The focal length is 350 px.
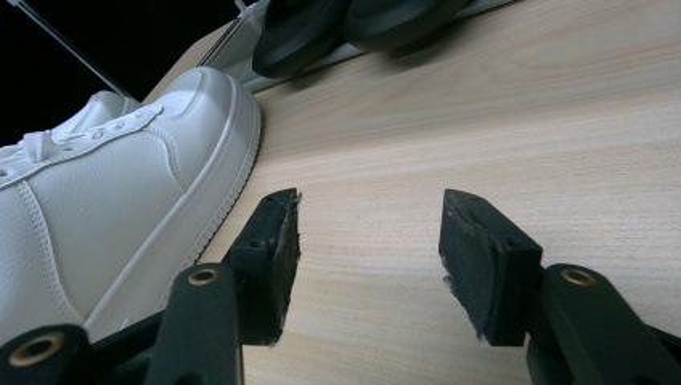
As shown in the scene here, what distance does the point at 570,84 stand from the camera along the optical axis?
0.487ft

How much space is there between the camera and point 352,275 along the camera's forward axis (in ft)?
0.488

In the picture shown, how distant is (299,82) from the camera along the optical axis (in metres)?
0.295

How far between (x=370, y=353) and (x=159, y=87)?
62.3 centimetres

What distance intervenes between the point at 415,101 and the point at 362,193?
6.4 cm

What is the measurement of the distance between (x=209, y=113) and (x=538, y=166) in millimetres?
201

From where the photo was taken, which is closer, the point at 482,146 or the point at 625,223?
the point at 625,223

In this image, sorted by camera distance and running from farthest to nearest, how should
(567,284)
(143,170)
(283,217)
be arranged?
(143,170) > (283,217) > (567,284)

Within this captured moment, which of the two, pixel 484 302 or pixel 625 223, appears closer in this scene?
pixel 484 302

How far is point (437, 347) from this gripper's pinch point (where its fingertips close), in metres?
0.048

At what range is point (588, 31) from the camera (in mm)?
161

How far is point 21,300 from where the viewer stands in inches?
5.79

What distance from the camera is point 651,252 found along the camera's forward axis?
0.099 metres

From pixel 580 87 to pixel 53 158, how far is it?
0.249m

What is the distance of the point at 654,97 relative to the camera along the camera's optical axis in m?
0.126

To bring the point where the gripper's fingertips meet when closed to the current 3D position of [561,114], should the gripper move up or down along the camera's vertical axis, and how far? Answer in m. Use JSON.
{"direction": "up", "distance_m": 0.041}

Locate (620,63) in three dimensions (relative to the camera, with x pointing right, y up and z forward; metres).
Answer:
(0.115, 0.054, 0.142)

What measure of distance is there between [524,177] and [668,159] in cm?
4.2

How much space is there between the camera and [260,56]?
273mm

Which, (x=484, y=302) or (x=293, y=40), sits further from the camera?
(x=293, y=40)

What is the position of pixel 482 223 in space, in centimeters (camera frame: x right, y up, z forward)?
(3.2, -0.7, 7.8)

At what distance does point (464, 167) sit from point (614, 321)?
0.102 m

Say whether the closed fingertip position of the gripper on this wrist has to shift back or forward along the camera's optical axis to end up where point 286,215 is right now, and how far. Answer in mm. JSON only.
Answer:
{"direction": "back", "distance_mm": 24}

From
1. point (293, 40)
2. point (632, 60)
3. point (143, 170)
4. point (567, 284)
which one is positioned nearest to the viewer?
point (567, 284)

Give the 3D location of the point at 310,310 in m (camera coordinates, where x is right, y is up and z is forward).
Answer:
(-0.012, -0.050, 0.149)

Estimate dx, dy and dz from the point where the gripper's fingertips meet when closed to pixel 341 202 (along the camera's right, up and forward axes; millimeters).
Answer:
(-8, 3, 67)

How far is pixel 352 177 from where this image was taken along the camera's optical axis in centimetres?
18.7
